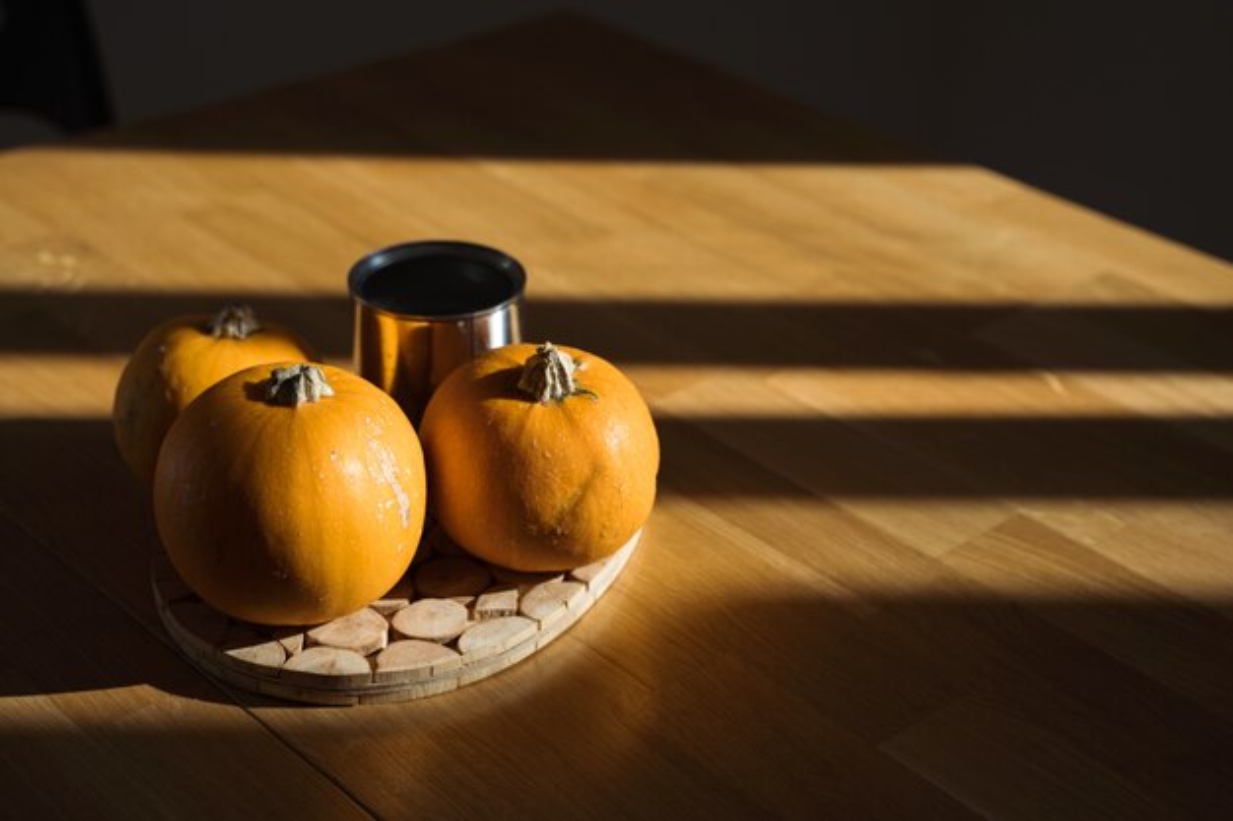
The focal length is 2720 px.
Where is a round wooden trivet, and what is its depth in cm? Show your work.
Pixel: (392, 631)
Opposite edges: (188, 654), (617, 575)
Apparent size = √((617 - 188)² + (654 - 575)²) = 436 px
Physical size ≈ 17.8 cm
Distance from the camera = focal length × physical size / apparent size = 2720 × 17.8 / 436 = 111.0 cm
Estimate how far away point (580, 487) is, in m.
1.109
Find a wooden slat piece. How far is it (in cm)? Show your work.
Pixel: (327, 668)
Opposite edges: (282, 668), (371, 670)
Apparent size = √((371 - 282)² + (670 - 668)²) = 89 px
Physical size ≈ 3.6 cm
Distance from the camera = focal length × physical size / apparent size = 2720 × 3.6 / 89 = 110.0 cm
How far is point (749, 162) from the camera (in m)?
1.563
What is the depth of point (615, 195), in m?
1.513
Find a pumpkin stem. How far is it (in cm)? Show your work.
Pixel: (550, 375)
Opposite edges: (522, 365), (593, 392)
Apparent size = √((593 - 522)² + (392 - 365)²) = 76 px
Physical size ≈ 3.1 cm
Distance from the camera = focal length × physical size / apparent size = 2720 × 3.1 / 76 = 110.9 cm
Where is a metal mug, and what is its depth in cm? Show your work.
Pixel: (430, 314)
Opposite edges: (355, 363), (517, 260)
Apparent size = √((517 - 355)² + (363 - 260)²) = 192 px
Physical size ≈ 8.4 cm
Distance from the camera = focal length × physical size / apparent size = 2720 × 8.4 / 192 = 119.0 cm
